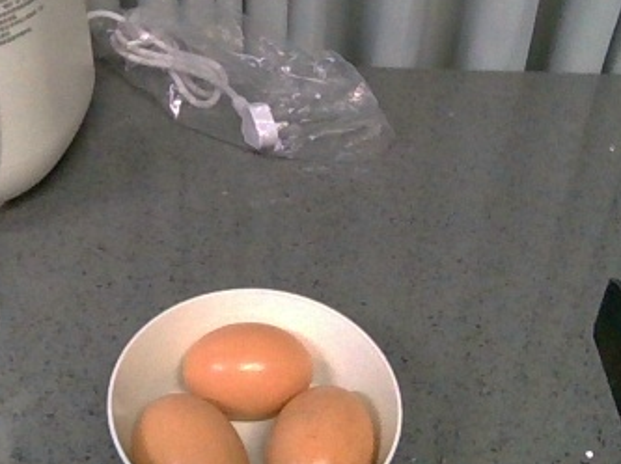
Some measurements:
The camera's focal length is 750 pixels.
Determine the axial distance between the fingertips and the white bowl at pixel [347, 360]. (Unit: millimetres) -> about 158 mm
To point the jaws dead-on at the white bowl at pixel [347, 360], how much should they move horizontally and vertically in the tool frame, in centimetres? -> right by 4.7 cm and down by 18.2 cm
